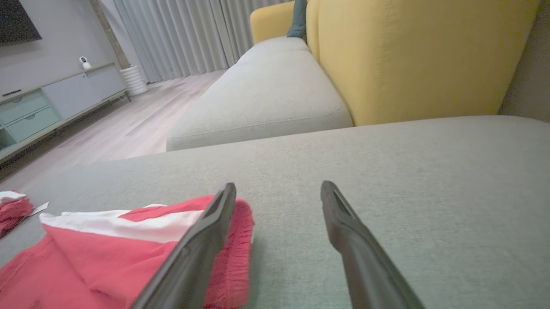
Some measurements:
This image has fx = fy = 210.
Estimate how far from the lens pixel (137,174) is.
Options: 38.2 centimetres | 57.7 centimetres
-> 38.2 centimetres
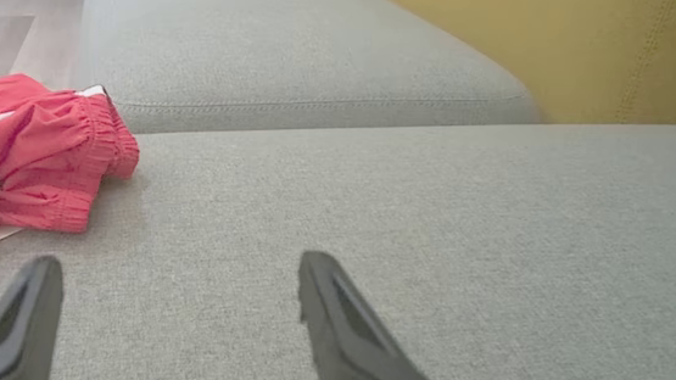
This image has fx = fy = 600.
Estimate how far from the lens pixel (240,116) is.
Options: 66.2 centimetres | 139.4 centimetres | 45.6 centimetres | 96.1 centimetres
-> 66.2 centimetres
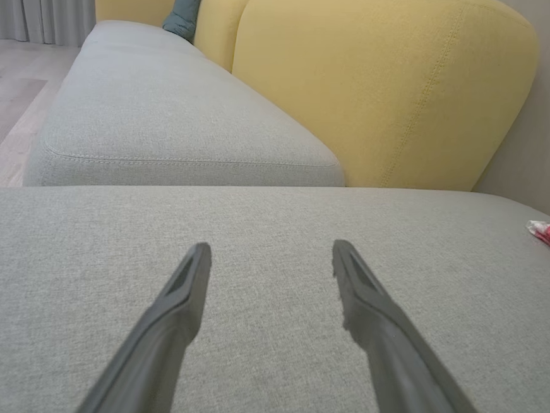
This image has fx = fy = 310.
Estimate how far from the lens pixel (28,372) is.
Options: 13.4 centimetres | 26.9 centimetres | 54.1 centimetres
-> 13.4 centimetres
